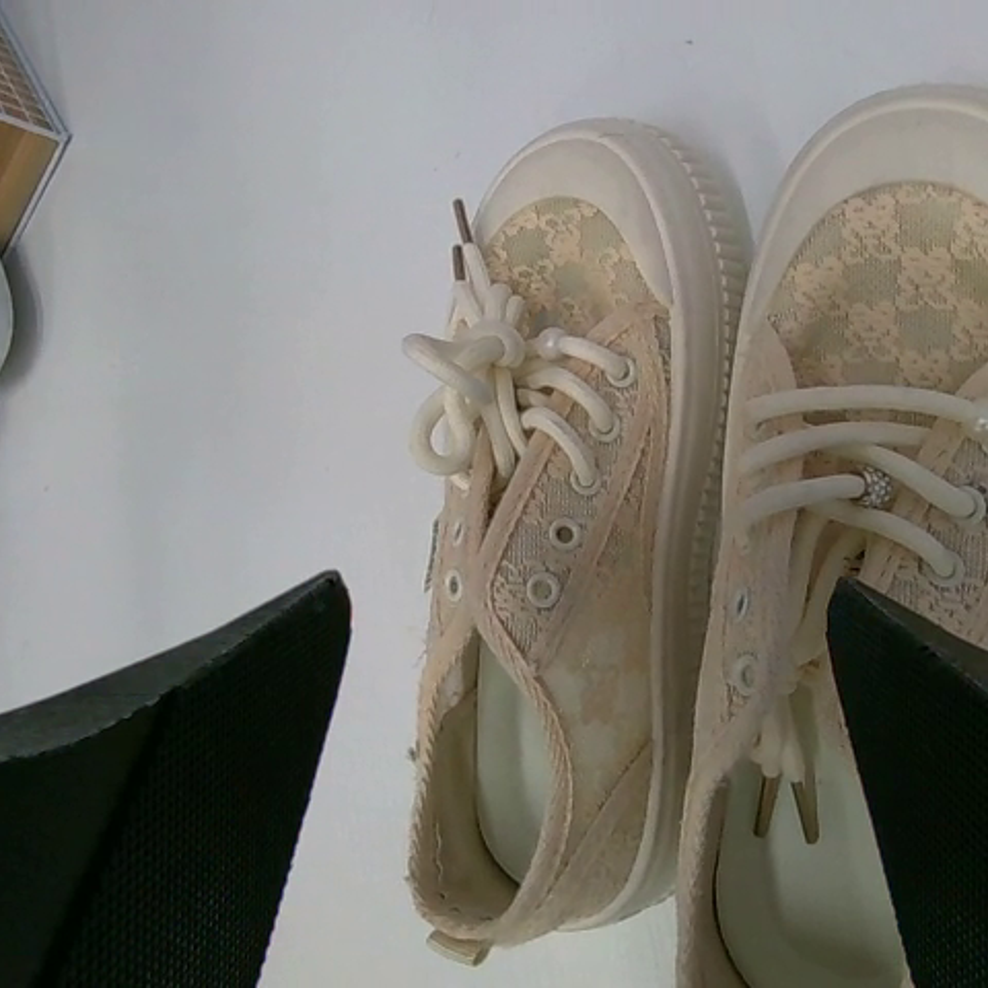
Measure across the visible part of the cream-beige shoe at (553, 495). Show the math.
Real span ≈ 22.1 cm
Edge pixels: (503, 943), (596, 123)
Span in the image = sqrt((596 - 503)^2 + (943 - 123)^2) = 825 px
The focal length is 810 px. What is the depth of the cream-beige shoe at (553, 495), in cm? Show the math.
Distance from the camera = focal length * real span / span in the image = 810 * 22.1 / 825 = 21.7 cm
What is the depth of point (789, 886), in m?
0.204
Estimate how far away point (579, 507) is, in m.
0.209
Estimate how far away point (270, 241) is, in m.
0.375
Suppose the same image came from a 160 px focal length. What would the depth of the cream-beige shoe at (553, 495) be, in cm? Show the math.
Distance from the camera = focal length * real span / span in the image = 160 * 22.1 / 825 = 4.3 cm
